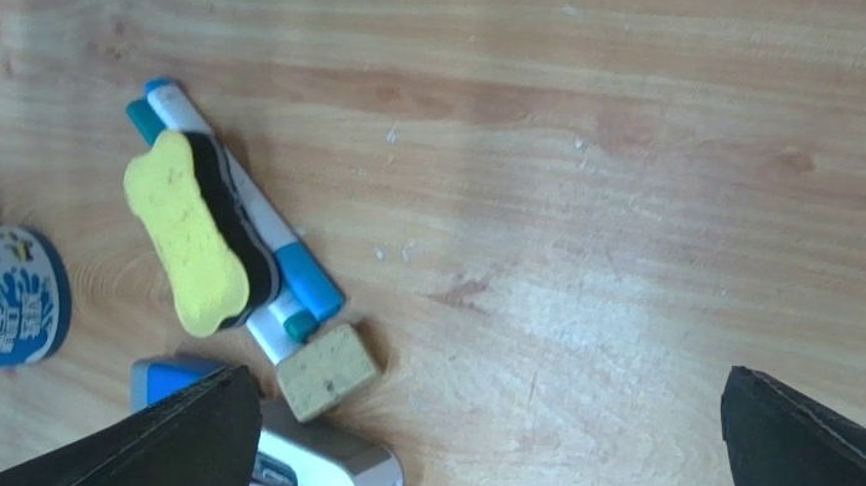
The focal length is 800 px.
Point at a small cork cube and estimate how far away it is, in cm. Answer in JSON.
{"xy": [328, 370], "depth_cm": 27.5}
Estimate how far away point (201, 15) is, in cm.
31.1
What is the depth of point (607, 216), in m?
0.243
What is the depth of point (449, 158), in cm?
26.7
